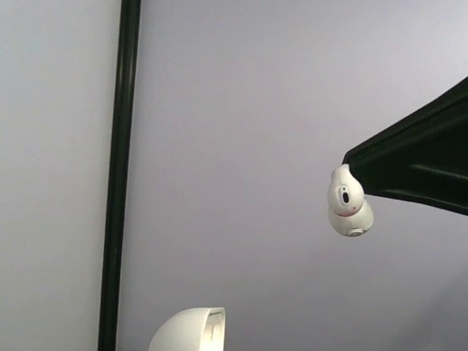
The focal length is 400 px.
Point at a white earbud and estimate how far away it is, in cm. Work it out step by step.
Position in the image: (349, 207)
Edge pixels: (332, 172), (359, 235)
Size in the image = sqrt((359 - 332)^2 + (235 - 172)^2) = 69 px
Actual size: about 2.4 cm
Depth = focal length * actual size / size in the image = 400 * 2.4 / 69 = 13.9 cm
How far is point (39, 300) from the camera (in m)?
0.728
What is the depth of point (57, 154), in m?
0.716
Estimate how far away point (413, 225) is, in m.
0.662
